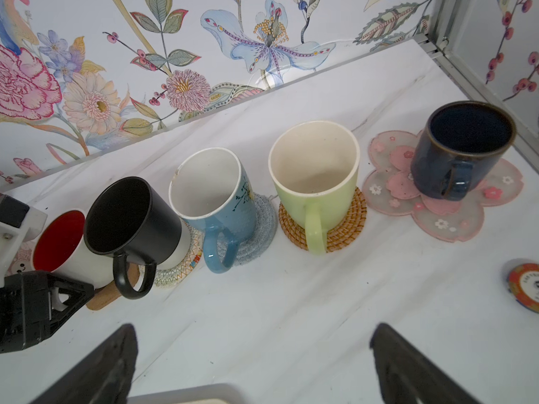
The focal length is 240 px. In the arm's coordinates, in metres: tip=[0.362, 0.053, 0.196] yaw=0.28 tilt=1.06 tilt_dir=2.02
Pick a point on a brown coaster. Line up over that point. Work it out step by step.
Brown coaster: at (100, 298)
Where the gripper would land: (303, 353)
Gap right in the picture ≈ -0.281 m
Gap up in the picture ≈ 0.069 m
Picture right, in the arm's axes = (cos(yaw), sin(yaw)) = (cos(0.28), sin(0.28)) = (0.961, 0.276)
Picture up, in the arm's axes = (-sin(yaw), cos(yaw)) = (-0.276, 0.961)
Move = gap right × picture right + gap up × picture up = -0.281 × (0.961, 0.276) + 0.069 × (-0.276, 0.961) = (-0.289, -0.011) m
Goal = tip + move = (0.362, 0.053) + (-0.289, -0.011) = (0.073, 0.042) m
Length of the move = √((-0.289)² + (-0.011)²) = 0.289 m
Lined up before the move (within 0.02 m)? 0.289 ≥ 0.02, so no
